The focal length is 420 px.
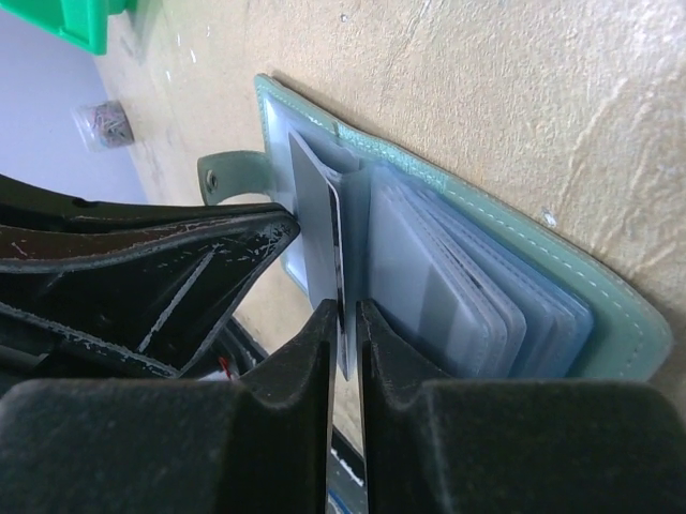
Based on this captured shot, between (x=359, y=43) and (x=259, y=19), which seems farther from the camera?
(x=259, y=19)

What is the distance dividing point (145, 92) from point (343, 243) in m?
0.34

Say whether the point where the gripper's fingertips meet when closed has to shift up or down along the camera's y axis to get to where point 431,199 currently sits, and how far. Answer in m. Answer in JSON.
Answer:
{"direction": "up", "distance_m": 0.032}

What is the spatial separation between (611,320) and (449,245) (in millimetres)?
37

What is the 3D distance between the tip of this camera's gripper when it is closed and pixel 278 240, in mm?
44

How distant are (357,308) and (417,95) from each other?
6.6 centimetres

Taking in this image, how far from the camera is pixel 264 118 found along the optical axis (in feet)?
0.57

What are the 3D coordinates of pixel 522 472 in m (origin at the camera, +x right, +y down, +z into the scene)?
(0.012, 0.015, 0.030)

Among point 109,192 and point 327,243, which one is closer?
point 327,243

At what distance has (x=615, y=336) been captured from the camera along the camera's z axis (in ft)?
0.26

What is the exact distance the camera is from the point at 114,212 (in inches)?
6.23

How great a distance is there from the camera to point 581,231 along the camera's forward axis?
0.271 feet

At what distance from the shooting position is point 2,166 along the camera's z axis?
0.59 metres

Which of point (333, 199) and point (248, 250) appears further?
point (248, 250)

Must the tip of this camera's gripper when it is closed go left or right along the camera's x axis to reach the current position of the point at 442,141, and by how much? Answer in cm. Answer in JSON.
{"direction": "right", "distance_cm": 2.4}

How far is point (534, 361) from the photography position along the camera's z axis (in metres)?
0.09

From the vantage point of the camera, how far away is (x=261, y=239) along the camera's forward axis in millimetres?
168

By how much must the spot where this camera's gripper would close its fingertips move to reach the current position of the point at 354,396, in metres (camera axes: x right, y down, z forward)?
(0.003, 0.056, 0.076)

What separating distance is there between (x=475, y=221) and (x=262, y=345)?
30.2cm

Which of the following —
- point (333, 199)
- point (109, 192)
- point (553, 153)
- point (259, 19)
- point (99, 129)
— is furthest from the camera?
point (109, 192)

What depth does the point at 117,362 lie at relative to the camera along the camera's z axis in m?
0.16

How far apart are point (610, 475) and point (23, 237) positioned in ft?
0.53

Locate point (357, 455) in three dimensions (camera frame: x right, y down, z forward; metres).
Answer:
(0.005, 0.122, 0.265)

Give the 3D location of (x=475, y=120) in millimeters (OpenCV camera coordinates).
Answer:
(28, -32, 94)

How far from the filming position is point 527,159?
0.09 metres

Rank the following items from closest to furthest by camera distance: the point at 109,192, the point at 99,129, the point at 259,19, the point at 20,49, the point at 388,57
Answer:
the point at 388,57, the point at 259,19, the point at 99,129, the point at 20,49, the point at 109,192

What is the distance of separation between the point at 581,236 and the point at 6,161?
0.75m
